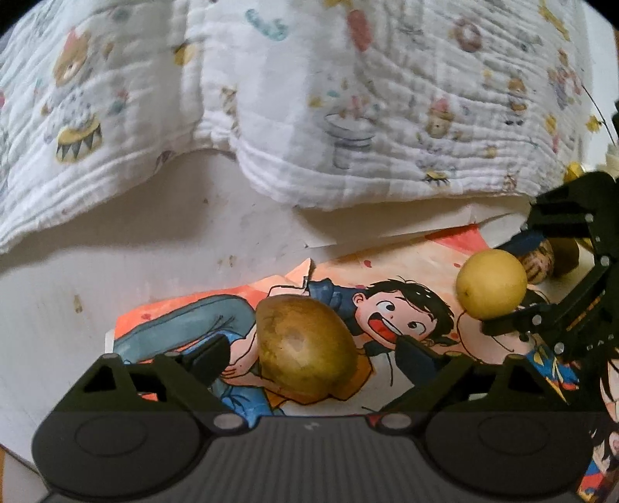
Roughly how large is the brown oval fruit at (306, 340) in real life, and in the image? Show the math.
Actual size ≈ 5.3 cm
Opposite edges: (305, 296), (308, 397)
Size in pixels = √((308 - 305)² + (397 - 296)²) = 101 px
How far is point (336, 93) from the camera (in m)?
0.116
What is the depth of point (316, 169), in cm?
13.1
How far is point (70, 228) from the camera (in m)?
0.157
